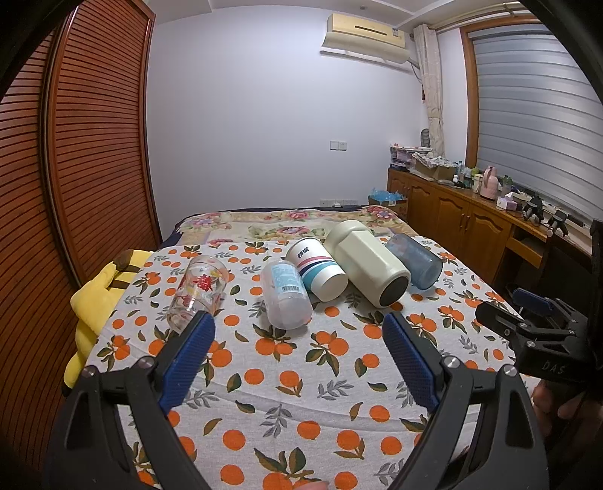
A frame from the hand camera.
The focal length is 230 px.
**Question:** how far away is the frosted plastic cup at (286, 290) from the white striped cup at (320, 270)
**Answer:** Roughly 2.7 inches.

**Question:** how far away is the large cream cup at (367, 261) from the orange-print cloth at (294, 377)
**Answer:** Roughly 7.0 inches.

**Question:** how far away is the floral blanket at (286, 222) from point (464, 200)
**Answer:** Roughly 49.5 inches.

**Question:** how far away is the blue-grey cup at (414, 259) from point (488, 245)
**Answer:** Roughly 50.5 inches.

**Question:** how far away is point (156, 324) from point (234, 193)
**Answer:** Roughly 80.0 inches.

